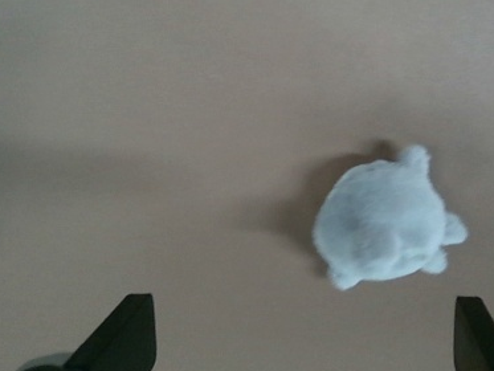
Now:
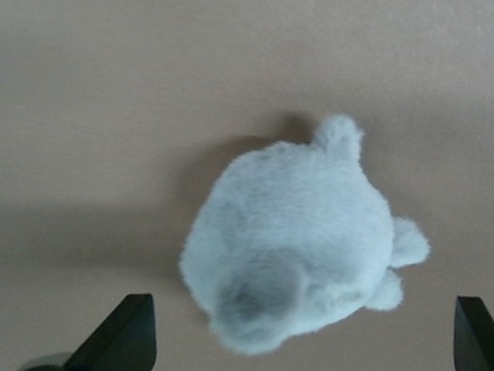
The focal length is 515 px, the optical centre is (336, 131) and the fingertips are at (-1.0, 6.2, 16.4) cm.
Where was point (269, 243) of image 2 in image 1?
[379, 220]
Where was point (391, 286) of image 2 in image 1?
[440, 258]
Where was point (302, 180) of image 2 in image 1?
[396, 185]
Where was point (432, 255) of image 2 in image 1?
[468, 239]
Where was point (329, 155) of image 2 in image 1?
[410, 170]
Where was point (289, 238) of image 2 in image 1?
[391, 218]
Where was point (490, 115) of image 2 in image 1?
out of view
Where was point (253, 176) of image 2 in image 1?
[366, 180]
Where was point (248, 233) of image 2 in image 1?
[366, 214]
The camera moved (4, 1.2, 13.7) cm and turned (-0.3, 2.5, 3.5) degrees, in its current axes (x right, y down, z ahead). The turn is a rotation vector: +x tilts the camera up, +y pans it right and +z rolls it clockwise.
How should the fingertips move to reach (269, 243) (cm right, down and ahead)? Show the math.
In image 1: (379, 220)
Lens distortion: small
Without the rotation = (379, 220) rotated by (0.3, -2.5, -3.5) degrees = (362, 215)
Disparity in x = 362 - 269 = 93 px
Pixels from centre = 362 - 336 = 26 px
Depth = (focal length × move right - pixels from centre × move ahead) / disparity = (515 × 4 - 26 × 13.7) / 93 = (2060 - 356.2) / 93 = 1703.8 / 93 = 18.3 cm
Right of the camera = (x - centre x) × depth / focal length = (269 - 336) × 18.3 / 515 = -2.4 cm
Down from the camera = (y - centre y) × depth / focal length = (243 - 131) × 18.3 / 515 = 4.0 cm
Offset = (right, down, depth) - fingertips = (-2.4, 4.0, 18.3) - (-1.0, 6.2, 16.4) = (-1.4, -2.2, 1.9) cm
Between the fingers? no
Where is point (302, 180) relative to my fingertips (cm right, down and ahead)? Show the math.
In image 1: (396, 185)
Lens distortion: small
Without the rotation = (396, 185) rotated by (0.3, -2.5, -3.5) degrees = (376, 179)
Disparity in x = 376 - 302 = 74 px
Pixels from centre = 376 - 336 = 40 px
Depth = (focal length × move right - pixels from centre × move ahead) / disparity = (515 × 4 - 40 × 13.7) / 74 = (2060 - 548) / 74 = 1512 / 74 = 20.4 cm
Right of the camera = (x - centre x) × depth / focal length = (302 - 336) × 20.4 / 515 = -1.3 cm
Down from the camera = (y - centre y) × depth / focal length = (180 - 131) × 20.4 / 515 = 1.9 cm
Offset = (right, down, depth) - fingertips = (-1.3, 1.9, 20.4) - (-1.0, 6.2, 16.4) = (-0.3, -4.3, 4.0) cm
Between the fingers? no
